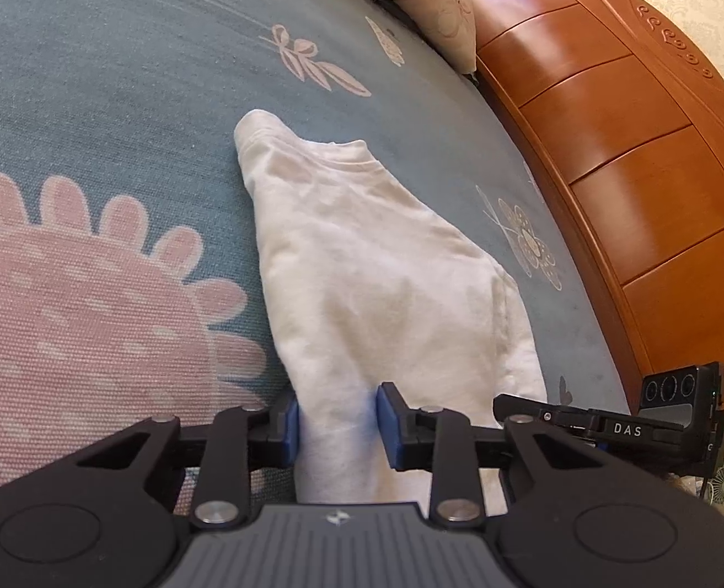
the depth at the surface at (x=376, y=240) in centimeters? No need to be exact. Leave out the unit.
20
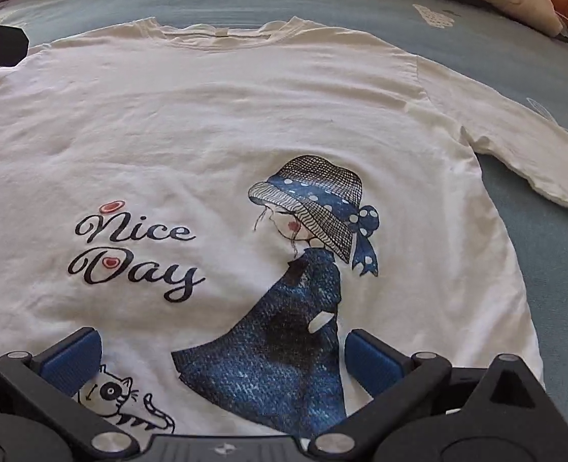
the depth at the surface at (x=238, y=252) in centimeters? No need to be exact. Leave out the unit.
18
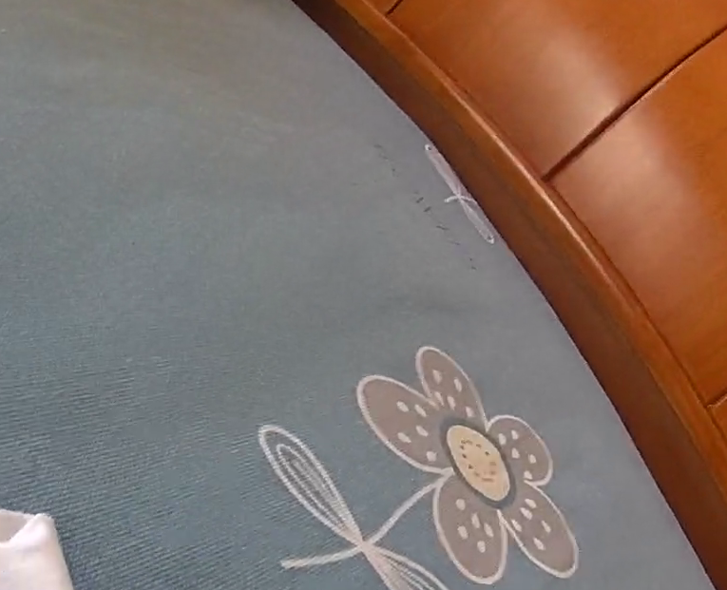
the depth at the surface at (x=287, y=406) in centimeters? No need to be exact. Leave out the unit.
27
